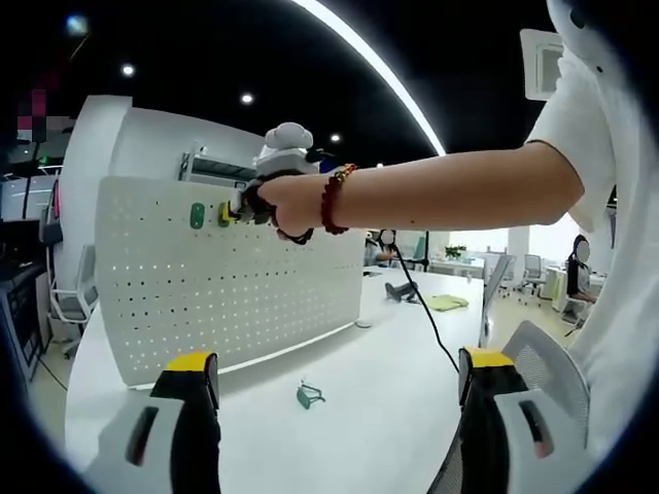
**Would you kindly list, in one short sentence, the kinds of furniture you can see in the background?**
There are office chairs and desks in the background.

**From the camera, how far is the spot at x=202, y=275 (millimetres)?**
334 mm

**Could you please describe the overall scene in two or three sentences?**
A person in a white top is reaching an arm across a white table towards an upright white board with rows of holes, holding a device near it. A small green item, a dark object and a yellow-green cloth lie on the table. Behind is an open office with chairs, desks and other people under a dark ceiling with bright lights.

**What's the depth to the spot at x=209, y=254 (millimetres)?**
343 mm

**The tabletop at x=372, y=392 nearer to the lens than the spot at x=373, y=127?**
yes

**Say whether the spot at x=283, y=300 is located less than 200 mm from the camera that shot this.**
no

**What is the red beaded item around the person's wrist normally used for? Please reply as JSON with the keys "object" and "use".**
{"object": "beaded bracelet", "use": "worn on the wrist as jewellery"}

